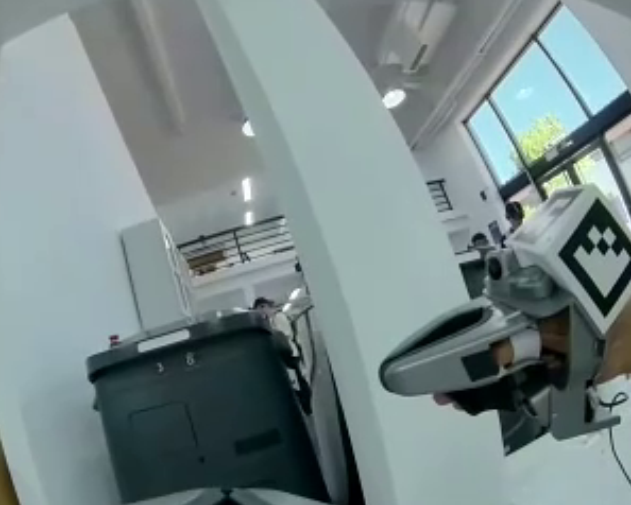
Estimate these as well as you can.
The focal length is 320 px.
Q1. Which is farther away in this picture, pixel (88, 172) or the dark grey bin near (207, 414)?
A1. Pixel (88, 172)

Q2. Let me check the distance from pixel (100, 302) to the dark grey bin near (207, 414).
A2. Approx. 3.0 feet

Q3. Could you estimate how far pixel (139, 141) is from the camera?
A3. Approx. 15.9 feet

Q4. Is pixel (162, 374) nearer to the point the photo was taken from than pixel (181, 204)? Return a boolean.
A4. True

